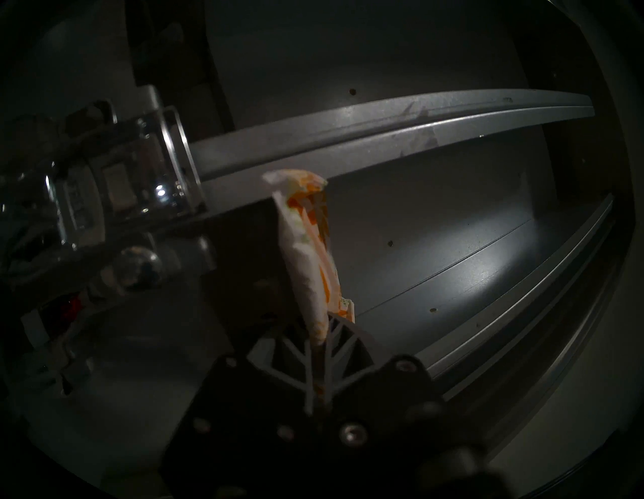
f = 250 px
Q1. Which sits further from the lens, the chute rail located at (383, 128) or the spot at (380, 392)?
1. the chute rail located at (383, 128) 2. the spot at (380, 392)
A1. 1. the chute rail located at (383, 128)

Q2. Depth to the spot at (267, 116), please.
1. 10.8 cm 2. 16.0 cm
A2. 2. 16.0 cm

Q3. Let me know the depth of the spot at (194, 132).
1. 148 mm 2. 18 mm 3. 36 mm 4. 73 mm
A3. 1. 148 mm

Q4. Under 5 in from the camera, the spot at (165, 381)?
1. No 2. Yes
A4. 2. Yes

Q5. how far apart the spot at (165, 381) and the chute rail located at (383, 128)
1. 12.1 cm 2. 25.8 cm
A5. 1. 12.1 cm

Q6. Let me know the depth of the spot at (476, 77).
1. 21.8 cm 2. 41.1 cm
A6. 1. 21.8 cm

